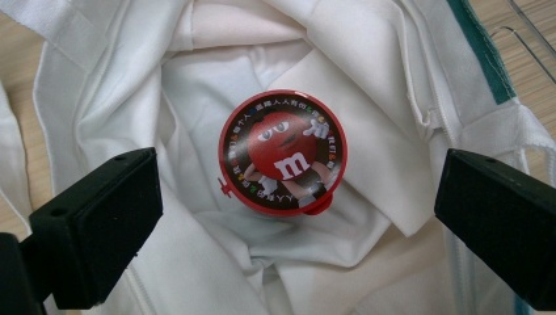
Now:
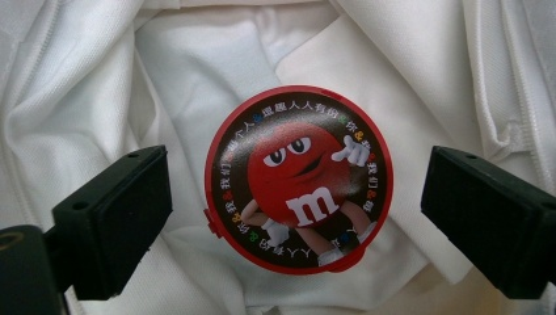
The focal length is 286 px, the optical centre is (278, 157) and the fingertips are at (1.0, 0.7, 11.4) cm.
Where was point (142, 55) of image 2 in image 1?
[163, 86]
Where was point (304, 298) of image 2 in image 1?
[296, 253]
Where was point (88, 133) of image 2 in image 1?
[129, 138]
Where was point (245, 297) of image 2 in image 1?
[250, 249]
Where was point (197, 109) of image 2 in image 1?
[207, 123]
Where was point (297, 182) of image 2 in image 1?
[281, 150]
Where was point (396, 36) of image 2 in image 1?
[352, 59]
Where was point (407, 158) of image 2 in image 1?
[370, 149]
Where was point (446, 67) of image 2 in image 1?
[390, 80]
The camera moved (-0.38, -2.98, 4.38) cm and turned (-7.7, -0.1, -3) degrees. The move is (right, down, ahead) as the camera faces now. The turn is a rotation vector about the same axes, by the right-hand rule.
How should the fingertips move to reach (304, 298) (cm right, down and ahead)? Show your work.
Match in image 1: (296, 253)
Lens distortion: small
With the camera's turn undone = (296, 253) rotated by (7.7, 0.1, 3) degrees = (292, 213)
Parallax in y = 213 - 298 = -85 px
Pixels from centre = 213 - 157 = 56 px
Depth = (focal length · move down - pixels from centre · move ahead) / parallax = (286 · (-2.98) - 56 · 4.38) / (-85) = (-852.28 - 245.28) / (-85) = -1097.56 / (-85) = 12.9 cm
Right of the camera = (x - centre x) · depth / focal length = (304 - 278) · 12.9 / 286 = 1.2 cm
Down from the camera = (y - centre y) · depth / focal length = (298 - 157) · 12.9 / 286 = 6.4 cm
From the fingertips = (right, down, depth) - fingertips = (1.2, 6.4, 12.9) - (1.0, 0.7, 11.4) = (0.2, 5.7, 1.5) cm
Between the fingers? no
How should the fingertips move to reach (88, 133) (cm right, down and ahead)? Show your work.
Match in image 1: (129, 138)
Lens distortion: small
With the camera's turn undone = (129, 138) rotated by (7.7, 0.1, 3) degrees = (129, 91)
Parallax in y = 91 - 133 = -42 px
Pixels from centre = 91 - 157 = -66 px
Depth = (focal length · move down - pixels from centre · move ahead) / parallax = (286 · (-2.98) - (-66) · 4.38) / (-42) = (-852.28 - (-289.08)) / (-42) = -563.2 / (-42) = 13.4 cm
Right of the camera = (x - centre x) · depth / focal length = (88 - 278) · 13.4 / 286 = -8.9 cm
Down from the camera = (y - centre y) · depth / focal length = (133 - 157) · 13.4 / 286 = -1.1 cm
From the fingertips = (right, down, depth) - fingertips = (-8.9, -1.1, 13.4) - (1.0, 0.7, 11.4) = (-9.9, -1.8, 2.0) cm
Between the fingers? no
